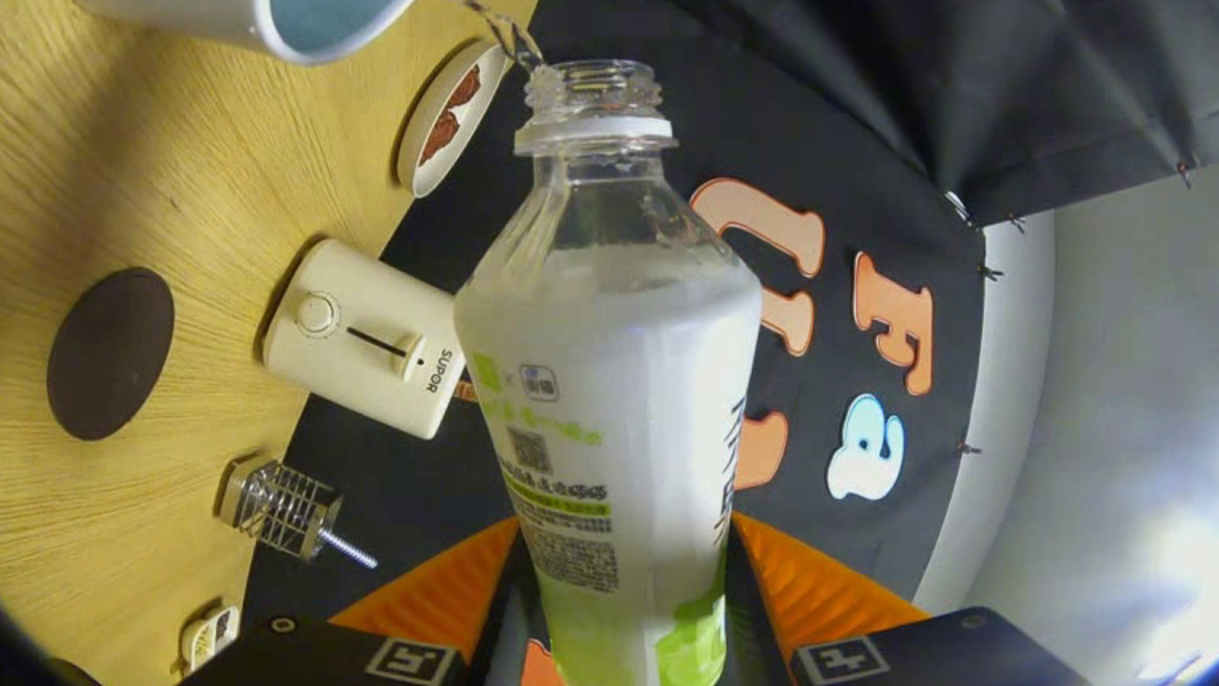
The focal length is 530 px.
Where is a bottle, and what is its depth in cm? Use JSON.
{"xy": [608, 301], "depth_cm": 7.9}
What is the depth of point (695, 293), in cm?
8.2
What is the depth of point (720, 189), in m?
0.87
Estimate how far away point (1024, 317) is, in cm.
157.2
